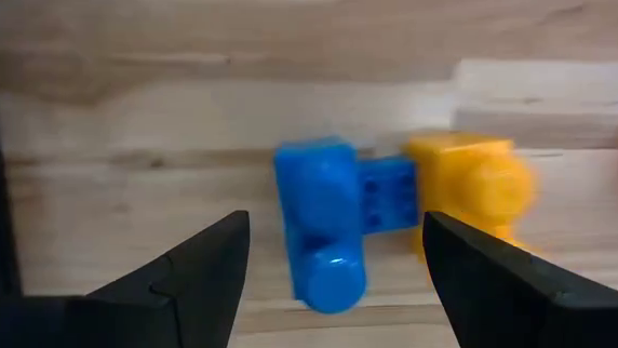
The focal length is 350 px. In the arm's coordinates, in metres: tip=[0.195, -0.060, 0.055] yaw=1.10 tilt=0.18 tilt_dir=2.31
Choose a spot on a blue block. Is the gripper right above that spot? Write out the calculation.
Blue block: pixel (322, 224)
Going straight down, the gripper lands at: (333, 211)
Gap right in the picture ≈ -0.004 m
Gap up in the picture ≈ -0.004 m
Picture right, in the arm's axes = (cos(yaw), sin(yaw)) = (cos(1.10), sin(1.10)) = (0.454, 0.891)
Picture up, in the arm's axes = (-sin(yaw), cos(yaw)) = (-0.891, 0.454)
Move = gap right · picture right + gap up · picture up = -0.004 · (0.454, 0.891) + (-0.004) · (-0.891, 0.454) = (0.002, -0.005) m
Target = tip + move = (0.195, -0.060) + (0.002, -0.005) = (0.197, -0.065) m
Distance to move = √(0.002² + (-0.005)²) = 0.005 m
Lined up (within 0.02 m)? 0.005 < 0.02, so yes
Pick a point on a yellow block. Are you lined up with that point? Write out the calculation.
Yellow block: pixel (468, 190)
Going straight down, the gripper lands at: (333, 211)
Gap right in the picture ≈ 0.050 m
Gap up in the picture ≈ 0.007 m
Picture right, in the arm's axes = (cos(yaw), sin(yaw)) = (cos(1.10), sin(1.10)) = (0.454, 0.891)
Picture up, in the arm's axes = (-sin(yaw), cos(yaw)) = (-0.891, 0.454)
Move = gap right · picture right + gap up · picture up = 0.050 · (0.454, 0.891) + 0.007 · (-0.891, 0.454) = (0.016, 0.048) m
Target = tip + move = (0.195, -0.060) + (0.016, 0.048) = (0.211, -0.012) m
Distance to move = √(0.016² + 0.048²) = 0.051 m
Lined up (within 0.02 m)? 0.051 ≥ 0.02, so no
